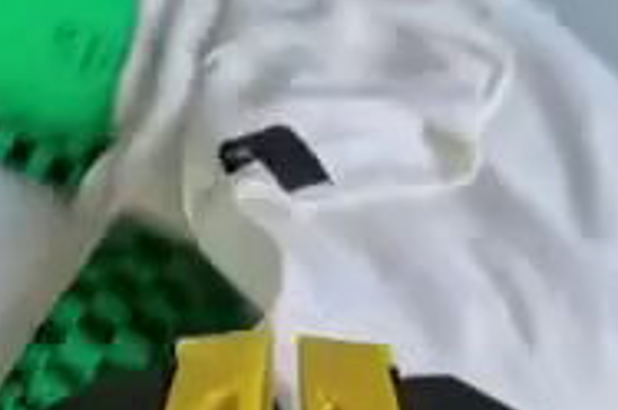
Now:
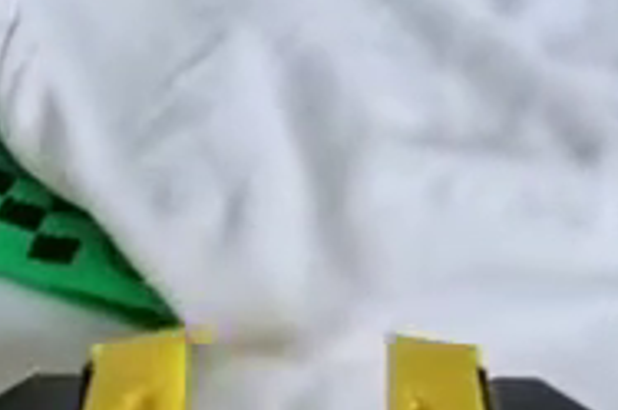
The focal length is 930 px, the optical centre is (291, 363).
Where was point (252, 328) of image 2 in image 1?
out of view
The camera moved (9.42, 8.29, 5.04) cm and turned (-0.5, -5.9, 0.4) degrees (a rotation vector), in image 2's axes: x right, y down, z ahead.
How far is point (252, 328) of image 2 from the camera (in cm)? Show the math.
Same point in image 1: out of view, so can't triangulate
Estimated depth ≈ 24.1 cm
